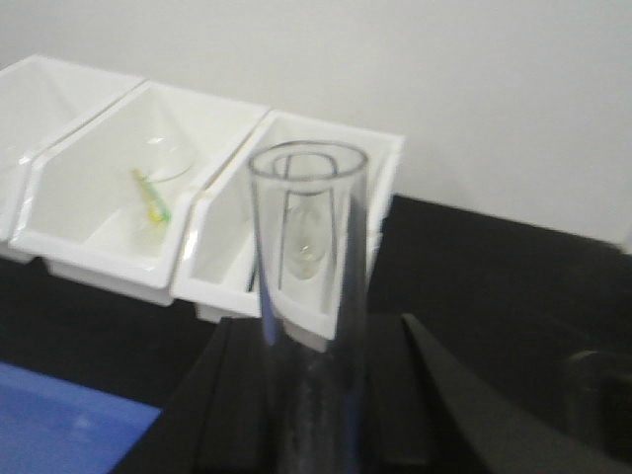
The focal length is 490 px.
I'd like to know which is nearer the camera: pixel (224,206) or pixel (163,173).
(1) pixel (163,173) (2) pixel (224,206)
(2)
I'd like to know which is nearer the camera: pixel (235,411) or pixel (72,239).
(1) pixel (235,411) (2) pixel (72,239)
(1)
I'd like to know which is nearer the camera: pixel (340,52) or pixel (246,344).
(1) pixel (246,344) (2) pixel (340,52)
(1)
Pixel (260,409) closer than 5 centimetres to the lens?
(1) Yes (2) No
(2)
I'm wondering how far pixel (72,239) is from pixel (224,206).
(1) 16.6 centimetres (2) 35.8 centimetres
(1)
